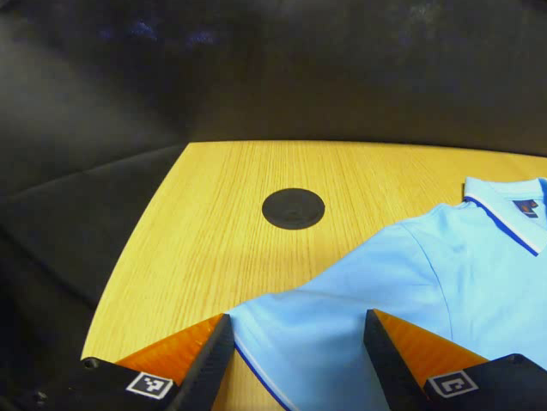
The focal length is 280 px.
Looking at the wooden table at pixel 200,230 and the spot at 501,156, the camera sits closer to the wooden table at pixel 200,230.
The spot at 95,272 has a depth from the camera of 380mm.
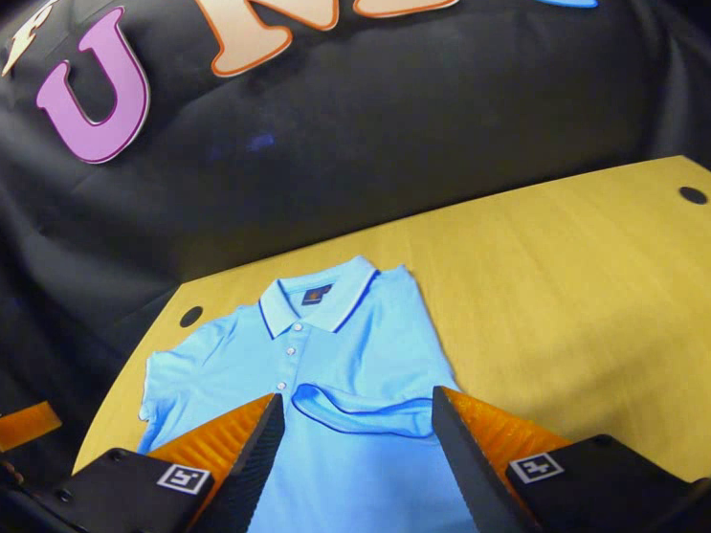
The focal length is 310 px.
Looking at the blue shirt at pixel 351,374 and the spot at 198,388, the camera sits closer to the blue shirt at pixel 351,374.
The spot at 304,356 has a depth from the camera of 298mm.
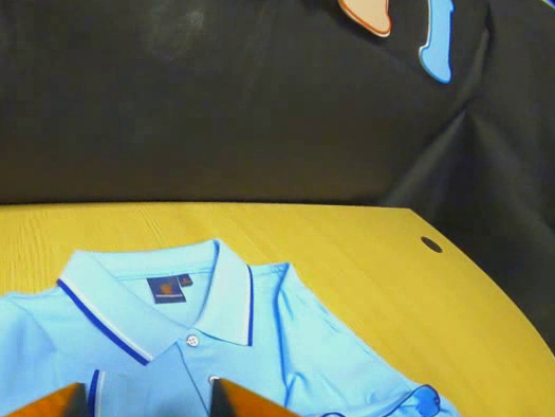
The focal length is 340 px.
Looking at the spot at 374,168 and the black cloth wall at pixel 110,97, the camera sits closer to the black cloth wall at pixel 110,97.
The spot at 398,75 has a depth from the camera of 471mm.
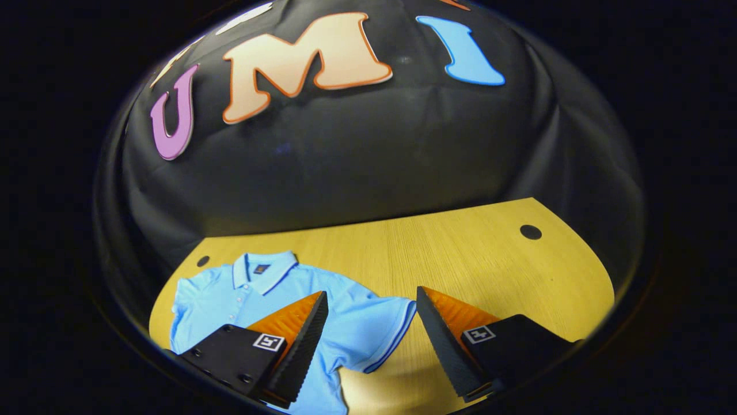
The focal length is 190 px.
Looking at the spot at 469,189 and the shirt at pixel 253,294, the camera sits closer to the shirt at pixel 253,294.
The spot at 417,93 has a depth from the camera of 278mm.
